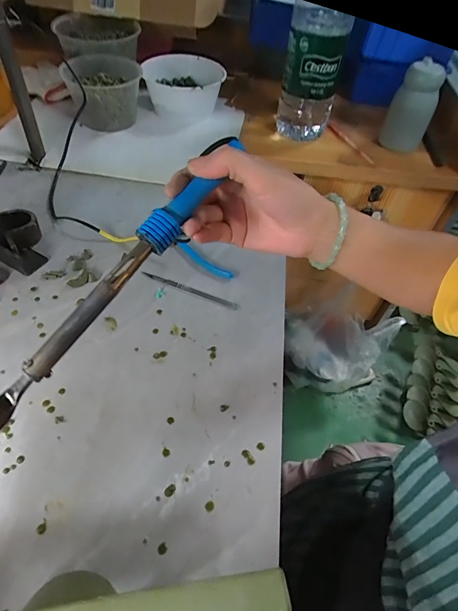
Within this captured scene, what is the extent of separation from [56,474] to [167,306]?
0.724 ft

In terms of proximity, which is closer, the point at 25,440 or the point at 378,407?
the point at 25,440

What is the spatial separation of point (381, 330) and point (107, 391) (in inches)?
32.81

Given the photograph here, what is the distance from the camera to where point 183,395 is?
1.310ft

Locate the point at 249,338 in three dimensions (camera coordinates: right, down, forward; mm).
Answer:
(25, 40, 449)

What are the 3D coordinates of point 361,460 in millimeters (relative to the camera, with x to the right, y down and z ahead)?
(173, 202, 474)

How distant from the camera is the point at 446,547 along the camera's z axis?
276 millimetres

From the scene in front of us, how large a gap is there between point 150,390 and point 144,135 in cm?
54.5

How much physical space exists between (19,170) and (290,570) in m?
0.745

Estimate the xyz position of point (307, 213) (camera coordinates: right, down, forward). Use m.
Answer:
(0.064, -0.075, 0.297)

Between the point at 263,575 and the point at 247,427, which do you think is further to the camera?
the point at 247,427

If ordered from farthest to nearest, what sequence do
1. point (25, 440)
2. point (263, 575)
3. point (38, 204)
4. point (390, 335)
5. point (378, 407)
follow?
point (378, 407) → point (390, 335) → point (38, 204) → point (25, 440) → point (263, 575)

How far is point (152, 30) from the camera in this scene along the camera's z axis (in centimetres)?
85.6

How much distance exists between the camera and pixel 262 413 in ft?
1.278

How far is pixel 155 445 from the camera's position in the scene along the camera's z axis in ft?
1.200

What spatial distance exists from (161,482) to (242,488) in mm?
77

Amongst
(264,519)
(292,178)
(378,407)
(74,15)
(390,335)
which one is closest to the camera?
(292,178)

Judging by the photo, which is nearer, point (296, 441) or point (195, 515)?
point (195, 515)

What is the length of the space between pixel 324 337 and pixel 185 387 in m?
0.689

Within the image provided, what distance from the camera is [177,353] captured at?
431 mm

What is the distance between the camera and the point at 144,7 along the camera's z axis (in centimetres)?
91.3

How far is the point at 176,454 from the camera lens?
0.360 meters

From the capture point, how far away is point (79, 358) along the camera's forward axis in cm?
42.2
